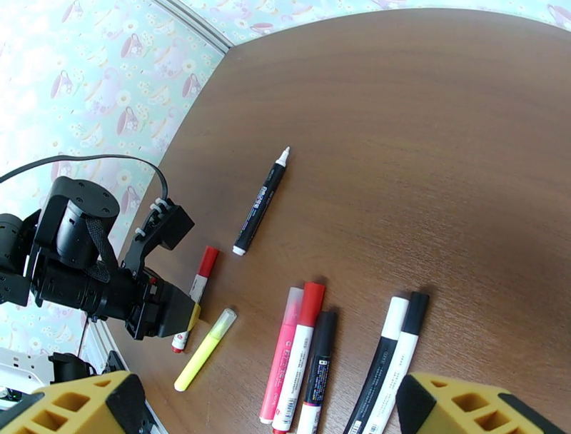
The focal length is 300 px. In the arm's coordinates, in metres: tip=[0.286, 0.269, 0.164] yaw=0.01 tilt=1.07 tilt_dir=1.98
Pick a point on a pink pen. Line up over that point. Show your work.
Pink pen: at (282, 349)
Where the gripper would land: (393, 374)
Offset right in the image ~ -0.101 m
Offset up in the image ~ 0.030 m
Image right, in the arm's axes = (cos(yaw), sin(yaw)) = (cos(0.01), sin(0.01)) = (1.000, 0.010)
Image up, in the arm's axes = (-sin(yaw), cos(yaw)) = (-0.010, 1.000)
Move = offset right * image right + offset up * image up = -0.101 * (1.000, 0.010) + 0.030 * (-0.010, 1.000) = (-0.101, 0.029) m
Target = tip + move = (0.286, 0.269) + (-0.101, 0.029) = (0.185, 0.298) m
Length of the move = sqrt((-0.101)**2 + 0.029**2) = 0.105 m
Already lined up (within 0.02 m)? 0.105 >= 0.02, so no
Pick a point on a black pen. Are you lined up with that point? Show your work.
Black pen: at (260, 201)
Where the gripper would land: (393, 374)
Offset right in the image ~ -0.123 m
Offset up in the image ~ 0.191 m
Image right, in the arm's axes = (cos(yaw), sin(yaw)) = (cos(0.01), sin(0.01)) = (1.000, 0.010)
Image up, in the arm's axes = (-sin(yaw), cos(yaw)) = (-0.010, 1.000)
Move = offset right * image right + offset up * image up = -0.123 * (1.000, 0.010) + 0.191 * (-0.010, 1.000) = (-0.125, 0.190) m
Target = tip + move = (0.286, 0.269) + (-0.125, 0.190) = (0.161, 0.459) m
Length of the move = sqrt((-0.125)**2 + 0.190**2) = 0.227 m
Lined up (within 0.02 m)? 0.227 >= 0.02, so no
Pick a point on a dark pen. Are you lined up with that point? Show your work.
Dark pen: at (318, 357)
Where the gripper would land: (393, 374)
Offset right in the image ~ -0.063 m
Offset up in the image ~ 0.021 m
Image right, in the arm's axes = (cos(yaw), sin(yaw)) = (cos(0.01), sin(0.01)) = (1.000, 0.010)
Image up, in the arm's axes = (-sin(yaw), cos(yaw)) = (-0.010, 1.000)
Move = offset right * image right + offset up * image up = -0.063 * (1.000, 0.010) + 0.021 * (-0.010, 1.000) = (-0.063, 0.020) m
Target = tip + move = (0.286, 0.269) + (-0.063, 0.020) = (0.223, 0.289) m
Length of the move = sqrt((-0.063)**2 + 0.020**2) = 0.066 m
Lined up (within 0.02 m)? 0.066 >= 0.02, so no
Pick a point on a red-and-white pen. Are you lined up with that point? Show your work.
Red-and-white pen: at (295, 364)
Where the gripper would land: (393, 374)
Offset right in the image ~ -0.086 m
Offset up in the image ~ 0.016 m
Image right, in the arm's axes = (cos(yaw), sin(yaw)) = (cos(0.01), sin(0.01)) = (1.000, 0.010)
Image up, in the arm's axes = (-sin(yaw), cos(yaw)) = (-0.010, 1.000)
Move = offset right * image right + offset up * image up = -0.086 * (1.000, 0.010) + 0.016 * (-0.010, 1.000) = (-0.086, 0.015) m
Target = tip + move = (0.286, 0.269) + (-0.086, 0.015) = (0.200, 0.284) m
Length of the move = sqrt((-0.086)**2 + 0.015**2) = 0.087 m
Lined up (within 0.02 m)? 0.087 >= 0.02, so no
